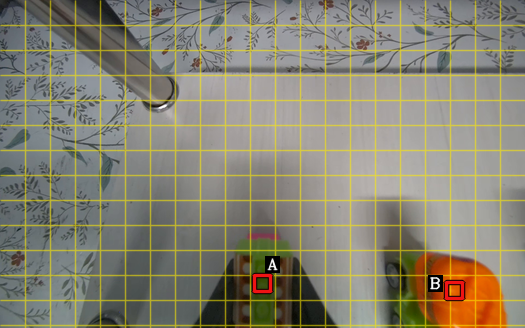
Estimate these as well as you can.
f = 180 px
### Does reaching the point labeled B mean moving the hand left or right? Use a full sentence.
The point labeled B is positioned to the gripper's right.

